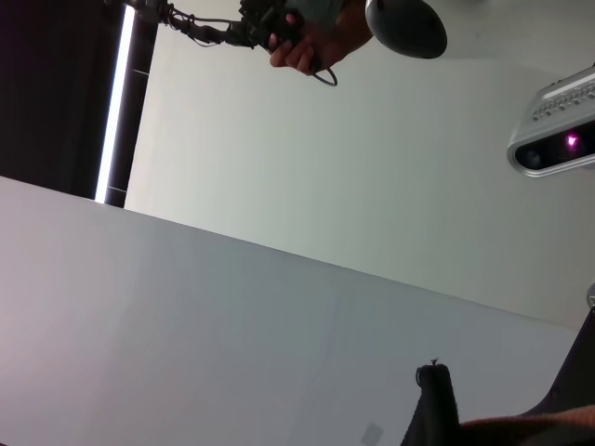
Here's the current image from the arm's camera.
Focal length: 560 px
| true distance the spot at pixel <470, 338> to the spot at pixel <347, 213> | 6 ft. |
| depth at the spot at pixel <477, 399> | 2 ft. |
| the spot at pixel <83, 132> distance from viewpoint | 11 ft. |
